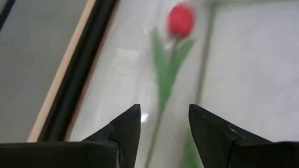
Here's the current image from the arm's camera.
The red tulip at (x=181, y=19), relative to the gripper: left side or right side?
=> Hmm, right.
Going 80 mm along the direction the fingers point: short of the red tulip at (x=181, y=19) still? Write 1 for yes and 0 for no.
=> 1
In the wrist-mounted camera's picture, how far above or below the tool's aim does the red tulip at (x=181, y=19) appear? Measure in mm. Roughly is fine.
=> Moving 69 mm up aligns it.
